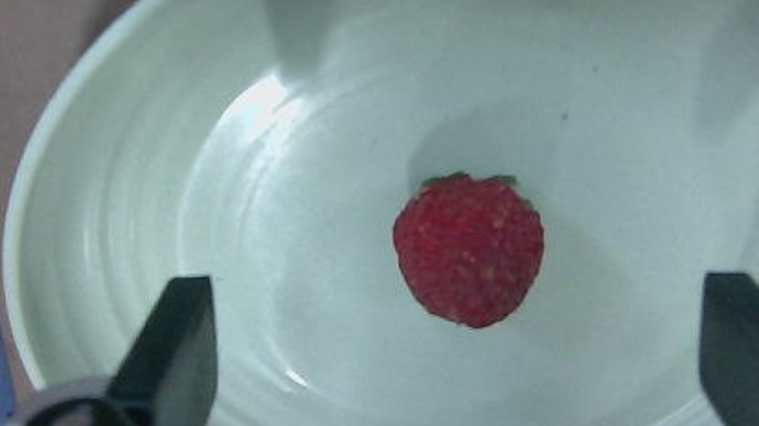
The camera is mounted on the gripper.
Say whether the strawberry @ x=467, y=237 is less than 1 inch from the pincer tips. yes
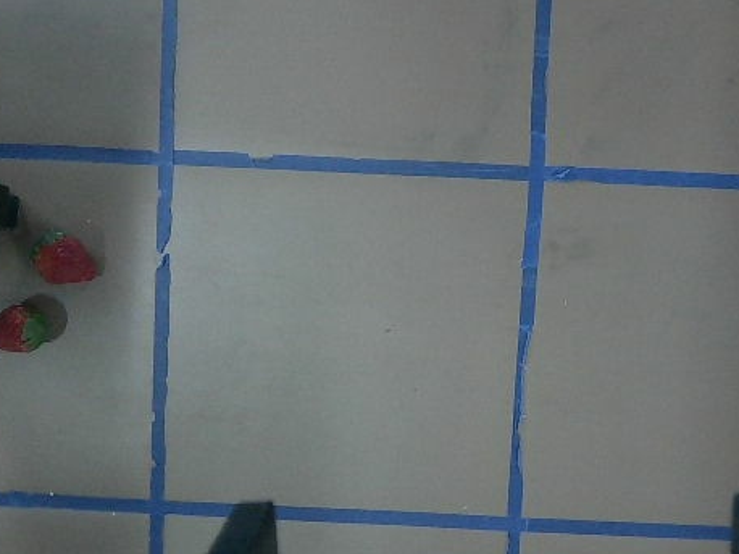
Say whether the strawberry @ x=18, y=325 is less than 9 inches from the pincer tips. no
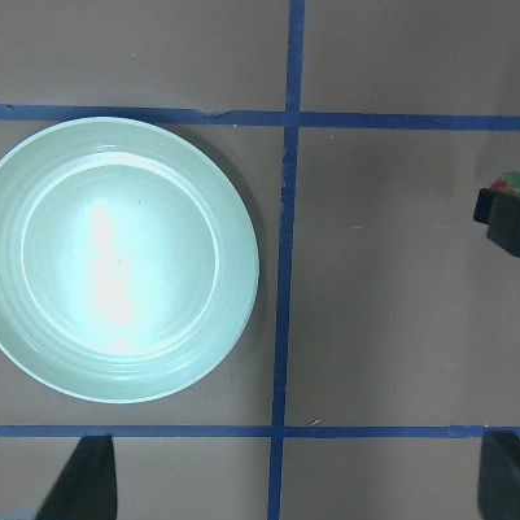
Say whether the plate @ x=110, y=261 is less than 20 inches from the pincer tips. yes
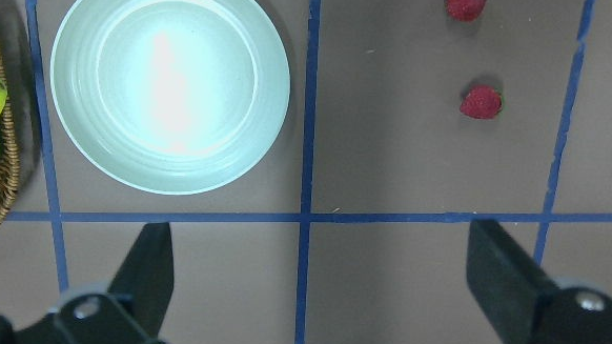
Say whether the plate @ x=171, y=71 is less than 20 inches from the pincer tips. yes
